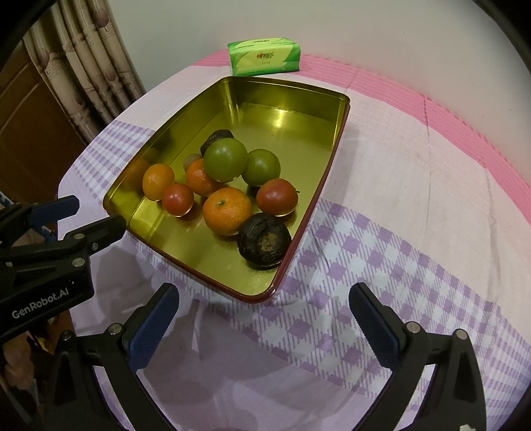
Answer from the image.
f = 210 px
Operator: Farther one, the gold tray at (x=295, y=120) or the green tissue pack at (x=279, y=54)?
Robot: The green tissue pack
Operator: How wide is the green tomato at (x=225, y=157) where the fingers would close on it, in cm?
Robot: 3.5 cm
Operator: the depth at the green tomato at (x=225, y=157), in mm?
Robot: 147 mm
